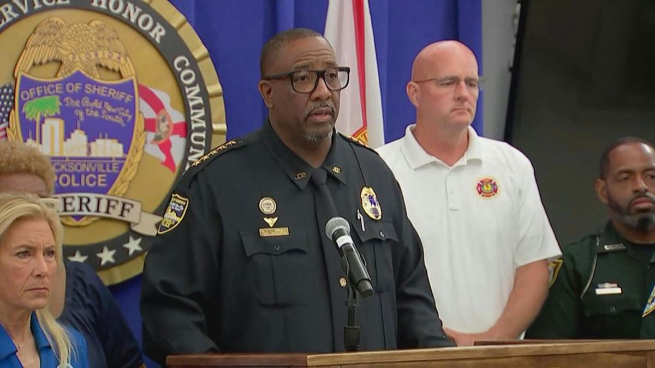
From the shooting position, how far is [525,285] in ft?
25.3

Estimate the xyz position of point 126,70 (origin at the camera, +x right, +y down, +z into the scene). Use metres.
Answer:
(-0.76, -0.43, 7.79)

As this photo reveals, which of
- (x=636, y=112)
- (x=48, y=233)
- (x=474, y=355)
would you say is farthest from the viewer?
(x=636, y=112)

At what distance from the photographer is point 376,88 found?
28.9 feet

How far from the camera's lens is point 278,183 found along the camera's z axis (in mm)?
6000

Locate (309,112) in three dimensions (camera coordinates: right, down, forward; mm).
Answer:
(-52, -202, 5875)

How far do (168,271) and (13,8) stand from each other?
201 centimetres

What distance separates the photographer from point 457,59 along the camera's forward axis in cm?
802

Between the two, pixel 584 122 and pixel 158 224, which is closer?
pixel 158 224

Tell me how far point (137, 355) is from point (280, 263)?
1.33 metres

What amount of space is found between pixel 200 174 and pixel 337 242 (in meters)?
1.33

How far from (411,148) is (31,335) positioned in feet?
9.22

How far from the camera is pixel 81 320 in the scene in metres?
6.54

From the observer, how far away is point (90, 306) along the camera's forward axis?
265 inches

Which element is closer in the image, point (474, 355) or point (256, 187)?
point (474, 355)

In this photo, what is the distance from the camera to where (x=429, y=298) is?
6.28 meters

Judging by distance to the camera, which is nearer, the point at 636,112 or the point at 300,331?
the point at 300,331

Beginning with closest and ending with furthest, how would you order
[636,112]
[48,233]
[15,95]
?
[48,233], [15,95], [636,112]

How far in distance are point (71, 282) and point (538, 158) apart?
3.70 meters

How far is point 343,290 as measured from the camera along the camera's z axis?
5793 mm

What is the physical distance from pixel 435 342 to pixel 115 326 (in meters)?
1.38

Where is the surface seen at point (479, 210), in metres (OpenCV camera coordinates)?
(0.57, 0.10, 7.79)

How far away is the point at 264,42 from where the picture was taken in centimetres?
850
